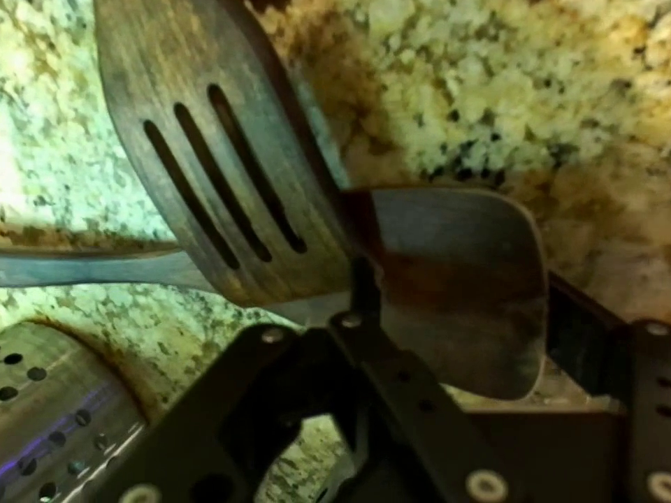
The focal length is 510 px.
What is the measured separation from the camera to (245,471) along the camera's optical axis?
97 millimetres

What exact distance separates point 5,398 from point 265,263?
6.27 inches

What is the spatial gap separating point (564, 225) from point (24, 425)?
0.243 m

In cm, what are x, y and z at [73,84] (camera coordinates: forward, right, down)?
(20.9, -10.4, -6.6)

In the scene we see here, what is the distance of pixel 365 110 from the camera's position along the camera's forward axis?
0.161m

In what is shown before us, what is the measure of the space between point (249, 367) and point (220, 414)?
0.049 ft

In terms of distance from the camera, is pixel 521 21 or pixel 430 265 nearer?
pixel 521 21

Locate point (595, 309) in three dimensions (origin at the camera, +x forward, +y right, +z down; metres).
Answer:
(0.127, 0.066, 0.015)

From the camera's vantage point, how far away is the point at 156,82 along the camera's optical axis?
0.154 meters

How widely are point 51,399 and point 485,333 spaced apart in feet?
0.692

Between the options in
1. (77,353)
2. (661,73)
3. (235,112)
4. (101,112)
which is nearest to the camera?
(661,73)

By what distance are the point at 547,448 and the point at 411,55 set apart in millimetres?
111

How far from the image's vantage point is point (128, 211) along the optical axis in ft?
0.744

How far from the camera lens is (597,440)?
86 mm

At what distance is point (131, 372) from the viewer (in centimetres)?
28.0

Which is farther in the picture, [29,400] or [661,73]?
[29,400]

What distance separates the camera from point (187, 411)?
0.094 m

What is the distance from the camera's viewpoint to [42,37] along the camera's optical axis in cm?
20.6

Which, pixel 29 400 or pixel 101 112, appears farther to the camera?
pixel 29 400

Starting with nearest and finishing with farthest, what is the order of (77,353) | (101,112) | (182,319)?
(101,112), (182,319), (77,353)

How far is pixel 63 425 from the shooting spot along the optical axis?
0.251 meters

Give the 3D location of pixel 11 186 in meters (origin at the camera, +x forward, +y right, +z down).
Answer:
(0.254, -0.155, -0.031)

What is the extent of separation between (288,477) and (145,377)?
3.59 inches
